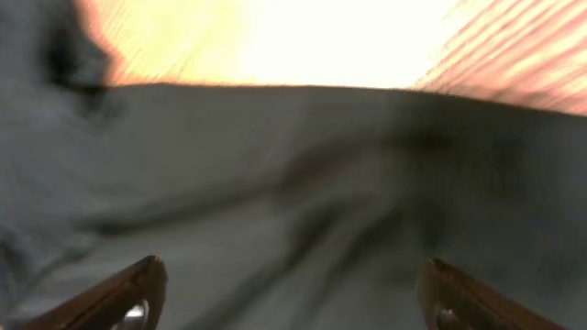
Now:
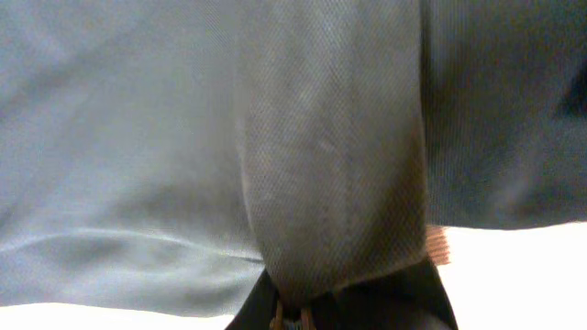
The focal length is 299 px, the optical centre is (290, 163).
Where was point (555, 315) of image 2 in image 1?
out of view
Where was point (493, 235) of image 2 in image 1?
out of view
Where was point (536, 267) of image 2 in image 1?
out of view
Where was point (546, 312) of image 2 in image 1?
out of view
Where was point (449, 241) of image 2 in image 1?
out of view
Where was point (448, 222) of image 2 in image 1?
out of view
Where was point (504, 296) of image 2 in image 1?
out of view
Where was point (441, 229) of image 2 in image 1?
out of view
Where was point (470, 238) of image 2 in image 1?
out of view
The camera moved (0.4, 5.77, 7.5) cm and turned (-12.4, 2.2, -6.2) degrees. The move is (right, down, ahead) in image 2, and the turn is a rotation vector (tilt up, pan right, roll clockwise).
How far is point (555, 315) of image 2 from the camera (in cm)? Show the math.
In image 1: out of view, so can't triangulate
Estimated depth ≈ 12.7 cm
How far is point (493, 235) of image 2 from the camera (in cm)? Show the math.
In image 1: out of view, so can't triangulate
Estimated depth ≈ 12.2 cm
